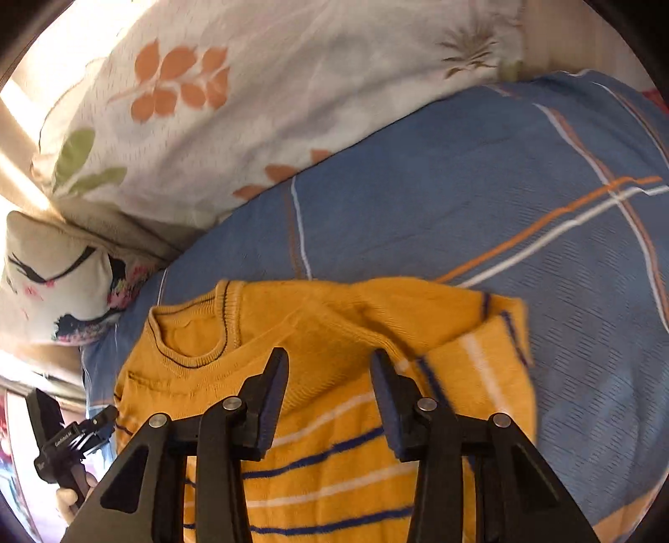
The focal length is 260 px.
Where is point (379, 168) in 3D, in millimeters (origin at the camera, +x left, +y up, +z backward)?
(-36, 91, -179)

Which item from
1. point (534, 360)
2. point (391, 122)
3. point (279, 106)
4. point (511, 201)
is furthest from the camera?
point (391, 122)

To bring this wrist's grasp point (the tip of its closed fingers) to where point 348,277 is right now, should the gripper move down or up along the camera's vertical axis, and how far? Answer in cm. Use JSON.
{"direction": "up", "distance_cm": 4.2}

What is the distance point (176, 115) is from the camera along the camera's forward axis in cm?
13.4

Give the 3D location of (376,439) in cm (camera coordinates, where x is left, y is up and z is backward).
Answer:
(-2.2, -7.4, -10.9)

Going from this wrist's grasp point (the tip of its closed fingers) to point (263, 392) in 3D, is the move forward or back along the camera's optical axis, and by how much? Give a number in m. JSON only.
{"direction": "back", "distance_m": 0.045}

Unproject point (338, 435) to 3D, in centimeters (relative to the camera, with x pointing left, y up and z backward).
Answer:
(-0.4, -7.8, -11.9)

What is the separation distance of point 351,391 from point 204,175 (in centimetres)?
21.9

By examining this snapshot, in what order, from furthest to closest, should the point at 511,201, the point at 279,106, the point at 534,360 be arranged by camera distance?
the point at 279,106
the point at 511,201
the point at 534,360

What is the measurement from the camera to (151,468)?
44 mm

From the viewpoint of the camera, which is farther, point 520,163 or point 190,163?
point 190,163

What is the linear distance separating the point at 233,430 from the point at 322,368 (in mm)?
72

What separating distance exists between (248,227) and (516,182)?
22.0 centimetres

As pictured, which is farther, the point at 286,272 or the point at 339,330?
the point at 286,272

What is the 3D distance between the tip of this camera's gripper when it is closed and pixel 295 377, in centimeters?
2.7

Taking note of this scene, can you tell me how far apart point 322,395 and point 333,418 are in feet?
0.047

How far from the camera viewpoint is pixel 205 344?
0.192 m

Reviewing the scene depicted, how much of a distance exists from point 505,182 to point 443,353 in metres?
0.116

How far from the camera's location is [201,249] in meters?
0.254

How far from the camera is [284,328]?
151 mm

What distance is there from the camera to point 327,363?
133mm

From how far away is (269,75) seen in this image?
12.9 cm

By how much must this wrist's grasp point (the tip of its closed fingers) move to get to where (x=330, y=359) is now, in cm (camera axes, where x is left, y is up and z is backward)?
(0.1, -0.2, -0.4)

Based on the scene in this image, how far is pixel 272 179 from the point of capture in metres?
0.231

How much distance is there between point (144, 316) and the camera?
0.932ft

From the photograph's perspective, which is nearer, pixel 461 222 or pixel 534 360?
pixel 534 360

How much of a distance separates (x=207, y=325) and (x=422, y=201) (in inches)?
7.45
